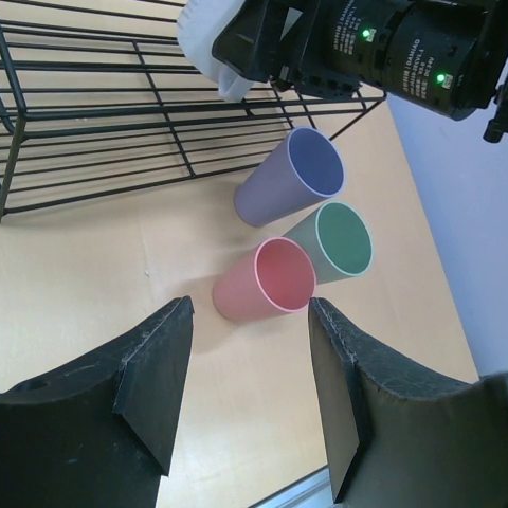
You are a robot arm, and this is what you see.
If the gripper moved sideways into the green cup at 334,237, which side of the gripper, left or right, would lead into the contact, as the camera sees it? right
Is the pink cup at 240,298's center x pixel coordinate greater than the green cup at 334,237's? no
